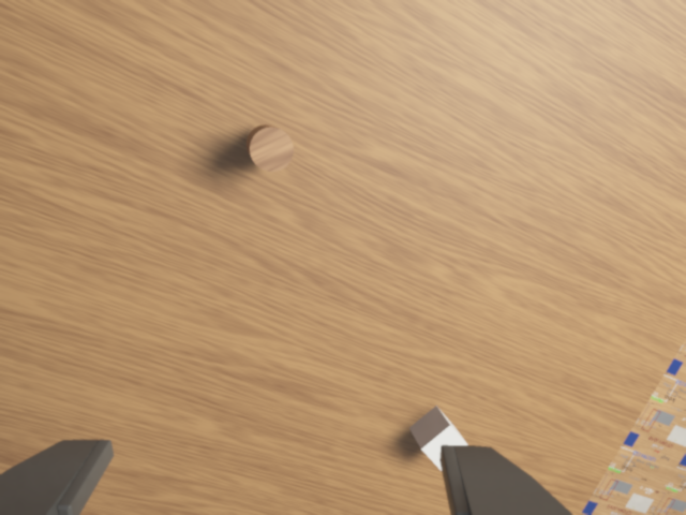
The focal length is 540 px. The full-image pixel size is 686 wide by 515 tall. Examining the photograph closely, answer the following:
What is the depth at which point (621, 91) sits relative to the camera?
0.34 m

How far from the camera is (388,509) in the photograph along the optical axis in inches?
15.13

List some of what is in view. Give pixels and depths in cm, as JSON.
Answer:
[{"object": "block", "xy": [435, 433], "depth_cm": 34.9}, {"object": "cylinder", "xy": [269, 147], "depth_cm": 26.5}]

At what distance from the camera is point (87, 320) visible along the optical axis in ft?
1.00

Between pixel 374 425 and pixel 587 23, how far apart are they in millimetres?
283

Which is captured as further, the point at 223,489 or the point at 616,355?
the point at 616,355

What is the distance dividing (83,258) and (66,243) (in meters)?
0.01

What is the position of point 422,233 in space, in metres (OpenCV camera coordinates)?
(0.049, -0.015, 0.333)

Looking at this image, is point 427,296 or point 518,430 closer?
point 427,296

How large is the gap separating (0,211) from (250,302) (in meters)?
0.14

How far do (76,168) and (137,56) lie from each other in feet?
0.22

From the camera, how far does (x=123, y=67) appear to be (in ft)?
0.90

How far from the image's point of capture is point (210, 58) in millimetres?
282

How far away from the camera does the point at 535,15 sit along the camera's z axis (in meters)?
0.31

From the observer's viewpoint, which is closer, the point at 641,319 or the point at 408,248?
the point at 408,248

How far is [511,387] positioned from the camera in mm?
379

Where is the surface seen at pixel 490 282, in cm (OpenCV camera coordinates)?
(9.6, 1.6, 35.3)

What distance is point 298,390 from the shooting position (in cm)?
34.4
